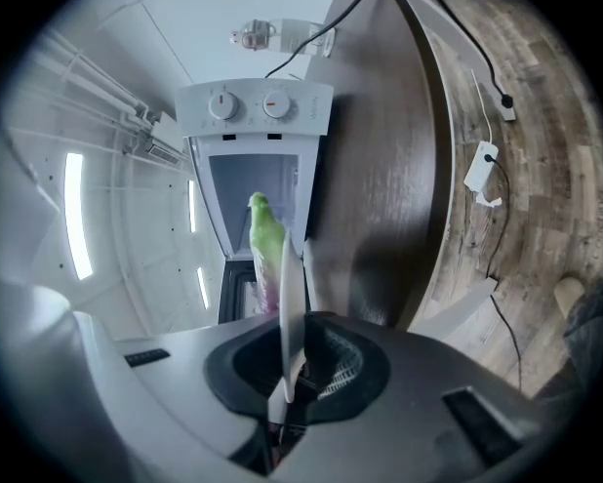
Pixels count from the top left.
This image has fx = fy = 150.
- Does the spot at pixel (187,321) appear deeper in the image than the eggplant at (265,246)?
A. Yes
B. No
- A
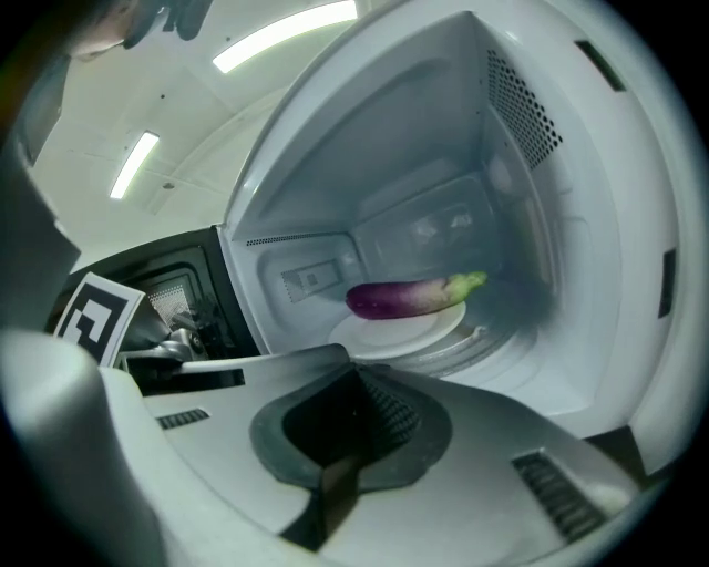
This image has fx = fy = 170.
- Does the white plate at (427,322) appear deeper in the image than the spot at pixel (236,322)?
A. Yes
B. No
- B
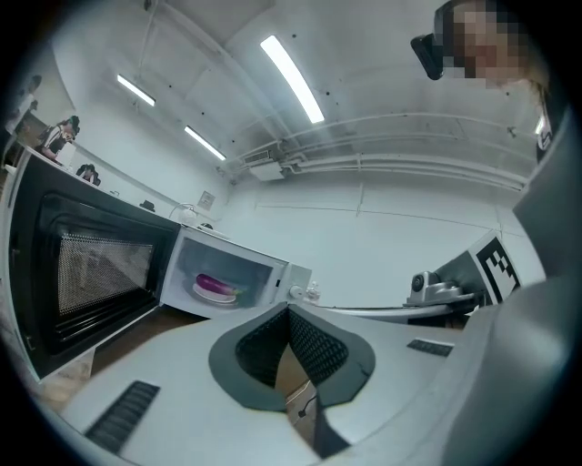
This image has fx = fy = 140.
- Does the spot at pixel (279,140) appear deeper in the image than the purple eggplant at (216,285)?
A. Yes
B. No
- A
